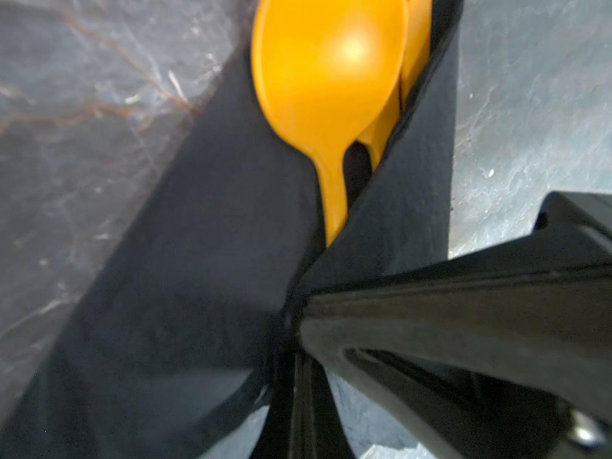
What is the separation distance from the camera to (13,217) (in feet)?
0.16

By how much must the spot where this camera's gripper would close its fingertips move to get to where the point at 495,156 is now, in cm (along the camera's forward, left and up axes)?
(4.5, -10.6, 8.5)

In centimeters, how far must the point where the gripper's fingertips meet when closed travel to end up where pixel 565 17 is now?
22.1

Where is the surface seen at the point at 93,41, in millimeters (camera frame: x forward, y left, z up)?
(48, 41, 34)

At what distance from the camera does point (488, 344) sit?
53 mm

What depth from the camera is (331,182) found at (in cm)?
7.7

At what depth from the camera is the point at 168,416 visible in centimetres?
7.4

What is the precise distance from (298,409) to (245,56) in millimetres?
86

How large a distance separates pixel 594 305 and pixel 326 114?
0.07 m

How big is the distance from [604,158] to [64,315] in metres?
0.40

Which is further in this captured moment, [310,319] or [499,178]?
[499,178]

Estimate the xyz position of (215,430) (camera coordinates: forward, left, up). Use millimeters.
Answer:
(85, 29, -61)

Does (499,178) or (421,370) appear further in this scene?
(499,178)

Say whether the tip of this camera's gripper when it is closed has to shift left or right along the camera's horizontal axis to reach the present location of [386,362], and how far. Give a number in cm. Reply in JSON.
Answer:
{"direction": "right", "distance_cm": 2.8}

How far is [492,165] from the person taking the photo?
14.1 centimetres

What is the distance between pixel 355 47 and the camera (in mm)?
65

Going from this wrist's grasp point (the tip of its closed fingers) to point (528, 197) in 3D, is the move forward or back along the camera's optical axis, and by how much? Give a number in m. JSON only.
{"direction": "forward", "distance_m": 0.082}

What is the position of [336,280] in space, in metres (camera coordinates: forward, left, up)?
(0.090, -0.011, -0.016)

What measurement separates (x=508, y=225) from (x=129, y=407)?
0.21 metres

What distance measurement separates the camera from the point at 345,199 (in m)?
0.09

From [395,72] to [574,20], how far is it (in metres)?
0.17

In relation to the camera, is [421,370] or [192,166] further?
[421,370]

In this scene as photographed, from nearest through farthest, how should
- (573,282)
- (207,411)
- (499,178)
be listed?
(573,282), (207,411), (499,178)

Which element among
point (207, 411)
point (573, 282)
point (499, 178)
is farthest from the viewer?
point (499, 178)

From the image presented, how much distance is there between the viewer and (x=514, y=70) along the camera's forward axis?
0.13 m

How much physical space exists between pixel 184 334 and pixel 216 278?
0.65 inches

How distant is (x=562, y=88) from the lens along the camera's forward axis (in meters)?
0.16
